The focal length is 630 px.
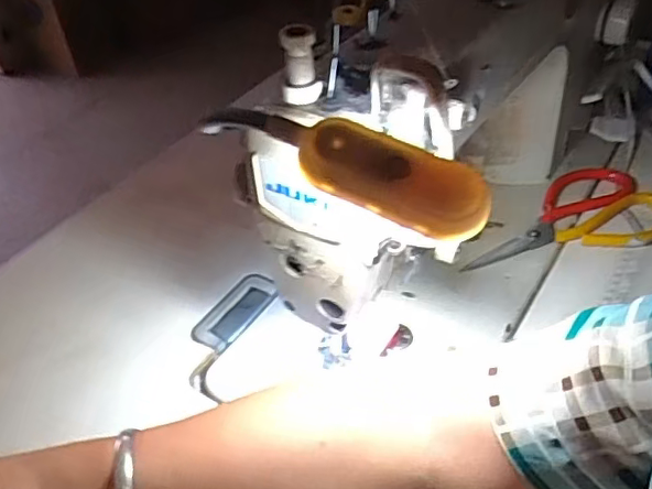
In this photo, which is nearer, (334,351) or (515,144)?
(334,351)

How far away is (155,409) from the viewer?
44.4cm

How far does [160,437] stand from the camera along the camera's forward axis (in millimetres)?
327

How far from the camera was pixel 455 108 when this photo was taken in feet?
1.00

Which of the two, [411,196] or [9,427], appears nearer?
[411,196]

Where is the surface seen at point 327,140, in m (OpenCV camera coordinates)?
(0.001, -0.041, 0.248)

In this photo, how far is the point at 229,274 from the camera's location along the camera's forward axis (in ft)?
1.81

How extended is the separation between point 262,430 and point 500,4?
0.29 m

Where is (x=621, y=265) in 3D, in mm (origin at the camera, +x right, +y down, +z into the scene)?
(240, 17, 508)

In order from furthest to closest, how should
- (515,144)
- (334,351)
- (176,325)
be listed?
1. (515,144)
2. (176,325)
3. (334,351)

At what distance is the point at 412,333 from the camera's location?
1.549 ft

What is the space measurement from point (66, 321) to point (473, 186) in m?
0.37

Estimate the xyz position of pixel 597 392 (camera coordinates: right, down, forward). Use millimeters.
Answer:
(107, 59, 248)

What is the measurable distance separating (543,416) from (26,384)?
36.6cm

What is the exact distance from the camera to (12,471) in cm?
31.2

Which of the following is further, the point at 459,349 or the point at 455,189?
the point at 459,349

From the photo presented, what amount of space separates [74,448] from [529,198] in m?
0.44

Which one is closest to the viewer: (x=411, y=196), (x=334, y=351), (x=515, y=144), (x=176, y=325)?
(x=411, y=196)

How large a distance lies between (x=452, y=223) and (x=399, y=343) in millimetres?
246

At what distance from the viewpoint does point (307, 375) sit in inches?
17.52

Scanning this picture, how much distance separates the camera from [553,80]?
0.52 metres

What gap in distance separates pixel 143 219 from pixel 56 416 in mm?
198

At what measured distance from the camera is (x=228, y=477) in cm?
31.0
